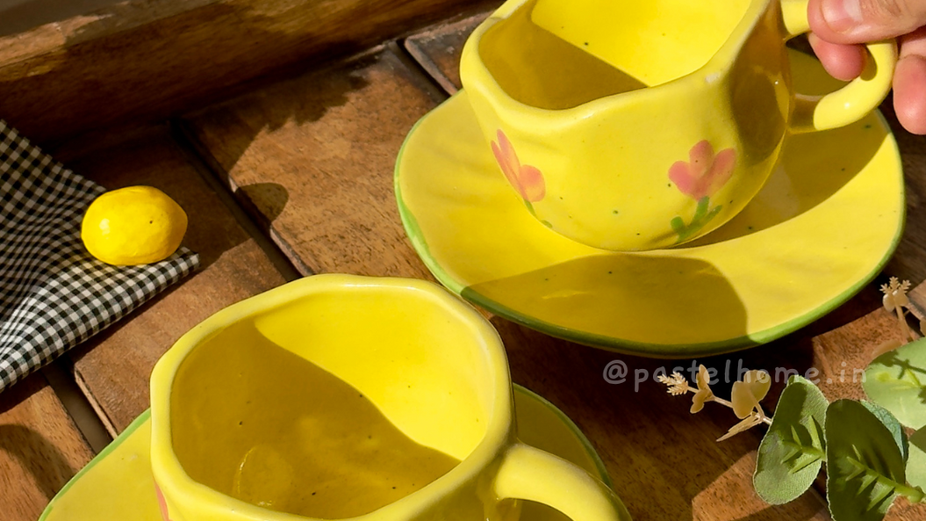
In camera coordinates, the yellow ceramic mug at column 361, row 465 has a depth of 59.9 centimeters.
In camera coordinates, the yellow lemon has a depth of 68.3 centimeters.
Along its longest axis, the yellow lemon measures 3.1 centimeters.
